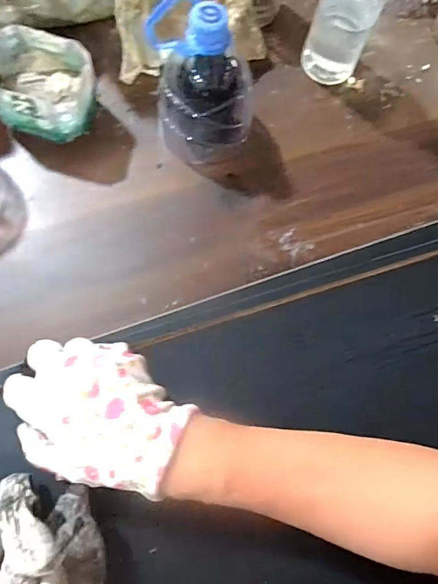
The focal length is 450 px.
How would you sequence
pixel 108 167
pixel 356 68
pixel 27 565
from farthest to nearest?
pixel 356 68, pixel 108 167, pixel 27 565

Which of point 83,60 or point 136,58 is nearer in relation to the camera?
point 83,60

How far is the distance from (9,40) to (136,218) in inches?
8.09

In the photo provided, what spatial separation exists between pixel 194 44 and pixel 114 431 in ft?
1.083

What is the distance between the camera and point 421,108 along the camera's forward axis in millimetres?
546

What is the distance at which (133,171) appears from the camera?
504 millimetres

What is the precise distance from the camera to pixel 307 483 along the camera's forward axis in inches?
11.59

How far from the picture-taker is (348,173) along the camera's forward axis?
51.8 cm

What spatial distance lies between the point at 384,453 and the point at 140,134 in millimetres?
406

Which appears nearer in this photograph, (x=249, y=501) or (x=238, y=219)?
(x=249, y=501)

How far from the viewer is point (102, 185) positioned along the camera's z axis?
0.496 metres

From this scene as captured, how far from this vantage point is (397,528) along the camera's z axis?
0.274 meters

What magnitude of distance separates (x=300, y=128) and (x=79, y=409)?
1.334 ft

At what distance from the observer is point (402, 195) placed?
0.517 m

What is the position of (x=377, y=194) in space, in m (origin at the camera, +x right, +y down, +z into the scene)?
(0.180, -0.109, 0.512)

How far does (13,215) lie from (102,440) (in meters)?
0.295

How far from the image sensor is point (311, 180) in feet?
1.682

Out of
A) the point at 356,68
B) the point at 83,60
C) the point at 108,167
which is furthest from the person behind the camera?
the point at 356,68

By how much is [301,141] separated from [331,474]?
37.6 cm

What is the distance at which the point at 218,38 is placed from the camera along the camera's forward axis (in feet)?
1.320

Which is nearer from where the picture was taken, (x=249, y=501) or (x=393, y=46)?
(x=249, y=501)

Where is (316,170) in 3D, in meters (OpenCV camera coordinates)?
(0.111, -0.136, 0.517)

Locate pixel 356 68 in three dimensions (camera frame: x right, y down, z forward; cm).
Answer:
(16.7, -26.9, 55.9)
